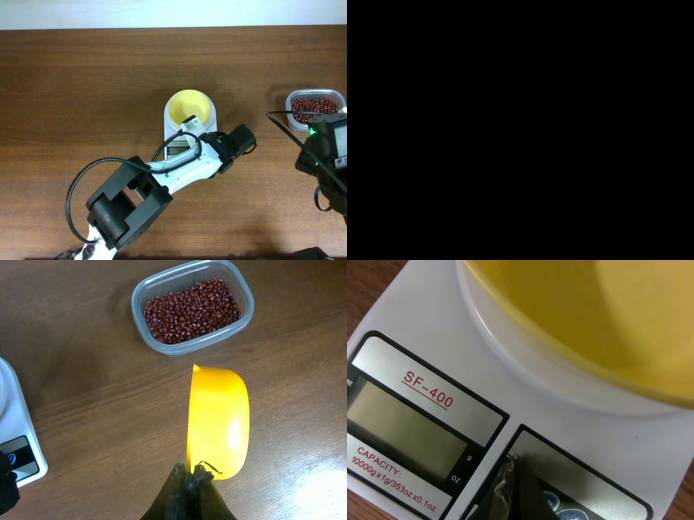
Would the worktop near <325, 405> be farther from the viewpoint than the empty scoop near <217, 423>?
yes

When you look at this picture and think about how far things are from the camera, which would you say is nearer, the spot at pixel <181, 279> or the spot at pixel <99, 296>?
spot at pixel <181, 279>

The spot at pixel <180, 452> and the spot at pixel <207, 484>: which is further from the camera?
spot at pixel <180, 452>

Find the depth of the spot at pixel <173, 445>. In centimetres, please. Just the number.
34.7

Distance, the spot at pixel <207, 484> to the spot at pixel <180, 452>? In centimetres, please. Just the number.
27.8

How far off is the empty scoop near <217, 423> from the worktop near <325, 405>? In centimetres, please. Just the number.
33.9

